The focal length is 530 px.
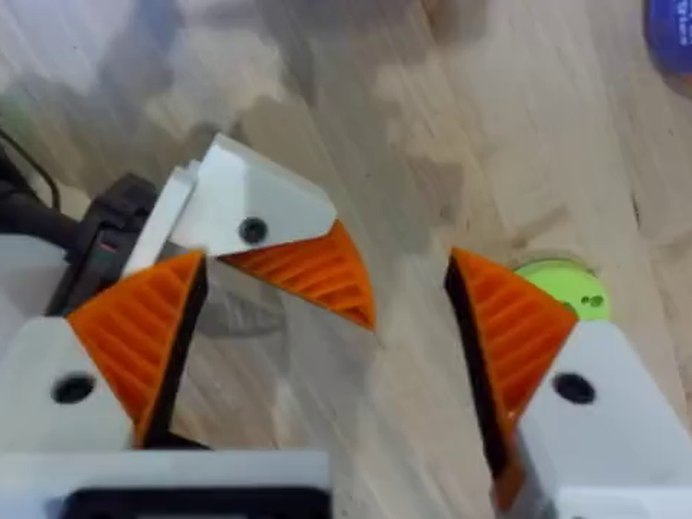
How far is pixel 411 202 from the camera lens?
1.254 ft

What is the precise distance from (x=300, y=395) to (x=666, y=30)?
0.36 meters

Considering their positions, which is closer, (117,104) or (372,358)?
(117,104)

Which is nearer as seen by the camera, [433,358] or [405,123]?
[405,123]

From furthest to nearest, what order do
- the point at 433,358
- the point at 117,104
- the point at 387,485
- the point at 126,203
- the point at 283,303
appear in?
the point at 387,485, the point at 433,358, the point at 283,303, the point at 117,104, the point at 126,203

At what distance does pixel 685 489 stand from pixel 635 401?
0.80 inches

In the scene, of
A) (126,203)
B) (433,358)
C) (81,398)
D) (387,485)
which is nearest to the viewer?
(81,398)

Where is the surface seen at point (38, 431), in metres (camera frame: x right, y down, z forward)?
(-0.060, 0.034, 0.100)

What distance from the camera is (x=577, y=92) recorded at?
0.36 m

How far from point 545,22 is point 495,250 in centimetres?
15.7

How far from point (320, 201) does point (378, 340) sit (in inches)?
9.88

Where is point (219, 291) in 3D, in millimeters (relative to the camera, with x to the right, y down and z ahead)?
(-96, 25, 394)

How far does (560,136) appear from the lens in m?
0.37

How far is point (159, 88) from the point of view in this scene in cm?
33.3

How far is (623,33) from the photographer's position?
351 mm

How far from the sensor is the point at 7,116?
32.9 cm

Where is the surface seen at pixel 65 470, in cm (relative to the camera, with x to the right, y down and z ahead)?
(-5.0, 3.8, 9.1)

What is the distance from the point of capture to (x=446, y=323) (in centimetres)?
42.5

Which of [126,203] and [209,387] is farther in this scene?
[209,387]

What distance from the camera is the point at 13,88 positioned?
0.32 meters

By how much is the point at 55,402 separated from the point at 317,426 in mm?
366

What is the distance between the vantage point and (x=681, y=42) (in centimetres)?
31.3

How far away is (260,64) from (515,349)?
10.58 inches
